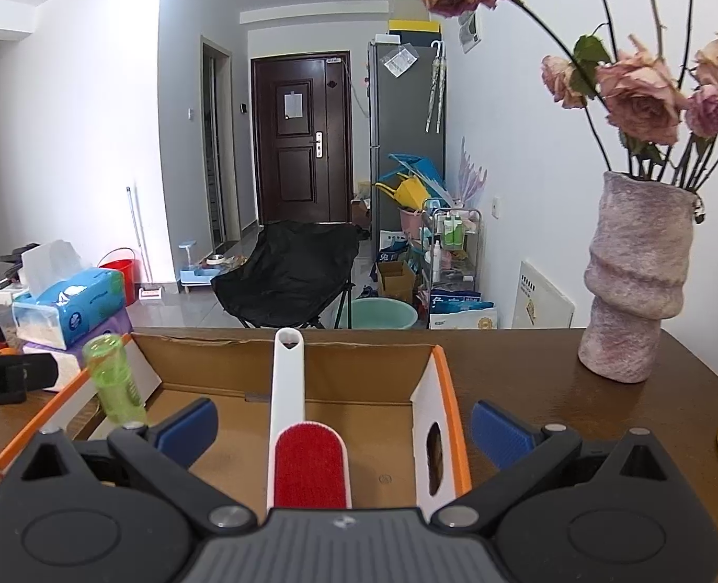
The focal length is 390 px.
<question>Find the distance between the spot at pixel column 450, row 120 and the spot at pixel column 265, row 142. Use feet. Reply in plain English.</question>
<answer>Roughly 8.5 feet.</answer>
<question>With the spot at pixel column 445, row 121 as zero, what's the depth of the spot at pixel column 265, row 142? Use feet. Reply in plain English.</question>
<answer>5.5 feet more distance.</answer>
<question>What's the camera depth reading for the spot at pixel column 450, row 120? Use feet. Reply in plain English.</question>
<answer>8.2 feet or so.</answer>
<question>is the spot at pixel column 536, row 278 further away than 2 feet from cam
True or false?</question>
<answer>True</answer>
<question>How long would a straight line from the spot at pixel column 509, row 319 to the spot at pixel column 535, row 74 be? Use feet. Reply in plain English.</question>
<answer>Looks like 3.2 feet.</answer>
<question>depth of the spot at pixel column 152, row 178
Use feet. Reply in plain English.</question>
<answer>About 7.7 feet.</answer>
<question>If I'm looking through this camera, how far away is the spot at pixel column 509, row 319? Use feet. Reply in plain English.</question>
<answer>Close to 5.0 feet.</answer>
